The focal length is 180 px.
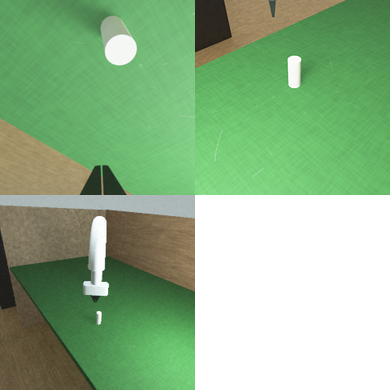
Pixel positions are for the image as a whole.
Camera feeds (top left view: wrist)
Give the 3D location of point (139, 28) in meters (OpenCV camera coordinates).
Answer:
(0.050, -0.083, 0.211)

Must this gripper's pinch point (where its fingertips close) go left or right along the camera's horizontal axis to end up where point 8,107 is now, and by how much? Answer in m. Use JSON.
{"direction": "left", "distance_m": 0.142}

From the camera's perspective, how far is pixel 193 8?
0.20 metres

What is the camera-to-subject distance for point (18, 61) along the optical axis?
22.9cm

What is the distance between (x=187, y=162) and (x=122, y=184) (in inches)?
6.43

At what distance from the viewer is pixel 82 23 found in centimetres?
20.5

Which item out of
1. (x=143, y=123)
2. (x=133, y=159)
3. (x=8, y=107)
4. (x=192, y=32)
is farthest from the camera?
(x=133, y=159)

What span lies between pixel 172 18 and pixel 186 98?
0.432 feet

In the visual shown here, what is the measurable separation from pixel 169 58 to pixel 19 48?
0.642ft

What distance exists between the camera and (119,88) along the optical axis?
0.860 ft

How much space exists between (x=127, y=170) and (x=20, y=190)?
2.03 meters

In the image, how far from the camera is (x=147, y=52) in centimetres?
23.0

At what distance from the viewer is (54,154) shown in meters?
1.60

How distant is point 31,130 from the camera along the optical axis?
308 mm

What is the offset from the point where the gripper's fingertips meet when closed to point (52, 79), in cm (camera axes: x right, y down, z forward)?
(-6.6, -6.9, 13.9)

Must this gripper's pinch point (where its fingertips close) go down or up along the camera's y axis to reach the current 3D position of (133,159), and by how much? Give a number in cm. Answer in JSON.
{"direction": "down", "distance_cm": 9.0}

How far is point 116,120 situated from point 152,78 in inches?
3.75

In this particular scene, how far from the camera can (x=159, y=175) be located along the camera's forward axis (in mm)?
421

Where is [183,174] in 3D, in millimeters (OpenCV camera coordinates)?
(207, 185, 422)

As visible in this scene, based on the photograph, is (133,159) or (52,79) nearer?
(52,79)

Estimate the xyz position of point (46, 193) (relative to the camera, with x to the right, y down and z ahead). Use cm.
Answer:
(-59.9, 112.4, 204.6)

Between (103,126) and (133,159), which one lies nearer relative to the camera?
(103,126)

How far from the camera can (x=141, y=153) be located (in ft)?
1.19

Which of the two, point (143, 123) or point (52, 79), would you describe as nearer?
point (52, 79)

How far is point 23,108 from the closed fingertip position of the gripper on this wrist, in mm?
208

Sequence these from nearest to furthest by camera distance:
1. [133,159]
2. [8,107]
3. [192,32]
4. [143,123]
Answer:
[192,32]
[8,107]
[143,123]
[133,159]

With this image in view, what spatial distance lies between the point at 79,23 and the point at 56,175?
1.90 meters
